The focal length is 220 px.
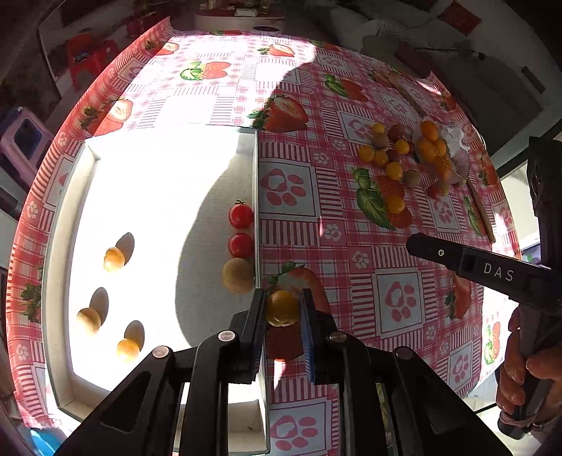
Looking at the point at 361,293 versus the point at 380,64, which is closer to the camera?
the point at 361,293

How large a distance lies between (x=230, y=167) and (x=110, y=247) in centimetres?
14.0

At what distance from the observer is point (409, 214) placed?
0.245 meters

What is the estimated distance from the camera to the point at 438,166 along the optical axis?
255mm

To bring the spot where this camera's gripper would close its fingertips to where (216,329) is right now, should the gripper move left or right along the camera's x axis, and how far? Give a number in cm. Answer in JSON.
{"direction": "left", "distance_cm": 5.4}

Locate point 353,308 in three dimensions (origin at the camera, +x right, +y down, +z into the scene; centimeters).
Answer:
(6.7, 6.6, 19.2)

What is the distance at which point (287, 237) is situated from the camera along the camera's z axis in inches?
7.89

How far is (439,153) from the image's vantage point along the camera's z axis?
0.284 m

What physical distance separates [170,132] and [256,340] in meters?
0.206

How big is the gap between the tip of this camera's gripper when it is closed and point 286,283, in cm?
5.6

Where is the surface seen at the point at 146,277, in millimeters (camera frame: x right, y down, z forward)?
(-118, 32, 158)

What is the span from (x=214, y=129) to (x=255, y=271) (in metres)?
0.142

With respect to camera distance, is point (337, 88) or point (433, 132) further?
point (337, 88)

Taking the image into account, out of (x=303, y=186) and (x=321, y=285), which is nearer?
(x=321, y=285)

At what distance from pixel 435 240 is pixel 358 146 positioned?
170mm

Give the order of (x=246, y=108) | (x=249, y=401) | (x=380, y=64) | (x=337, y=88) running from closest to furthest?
(x=249, y=401) < (x=246, y=108) < (x=337, y=88) < (x=380, y=64)

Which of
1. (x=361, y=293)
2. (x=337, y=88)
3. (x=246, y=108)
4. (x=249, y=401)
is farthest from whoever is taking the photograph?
(x=337, y=88)

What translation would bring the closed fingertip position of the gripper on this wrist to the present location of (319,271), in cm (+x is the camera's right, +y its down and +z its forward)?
(3.3, -0.5, 6.6)

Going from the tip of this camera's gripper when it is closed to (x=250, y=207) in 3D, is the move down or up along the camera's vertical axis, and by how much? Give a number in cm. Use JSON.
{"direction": "up", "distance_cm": 6.5}

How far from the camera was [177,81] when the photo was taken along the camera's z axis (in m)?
0.246

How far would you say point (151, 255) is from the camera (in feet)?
0.541

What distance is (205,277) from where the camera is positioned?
17.0 cm

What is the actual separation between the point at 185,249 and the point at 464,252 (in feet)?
0.732

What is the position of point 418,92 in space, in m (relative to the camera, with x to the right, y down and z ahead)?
(0.377, -0.411, 0.412)

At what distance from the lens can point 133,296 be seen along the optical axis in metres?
0.150

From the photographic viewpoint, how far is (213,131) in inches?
7.34

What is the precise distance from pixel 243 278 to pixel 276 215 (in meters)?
0.074
